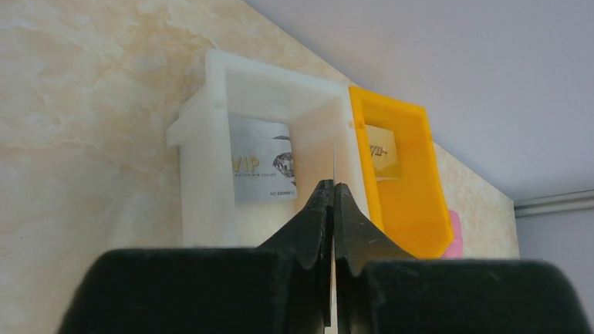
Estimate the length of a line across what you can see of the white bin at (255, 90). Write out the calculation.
True span: about 13.1 cm
Opposite edges: (180, 156), (353, 128)
Span in the image = sqrt((353 - 180)^2 + (156 - 128)^2) = 175 px
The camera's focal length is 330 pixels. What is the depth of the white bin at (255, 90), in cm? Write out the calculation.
Distance = focal length * true span / span in the image = 330 * 13.1 / 175 = 24.7 cm
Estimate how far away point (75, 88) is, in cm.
21.3
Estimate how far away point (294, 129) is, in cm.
31.0
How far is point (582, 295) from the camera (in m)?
0.58
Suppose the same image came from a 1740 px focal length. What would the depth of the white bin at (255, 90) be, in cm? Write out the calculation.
Distance = focal length * true span / span in the image = 1740 * 13.1 / 175 = 130.3 cm
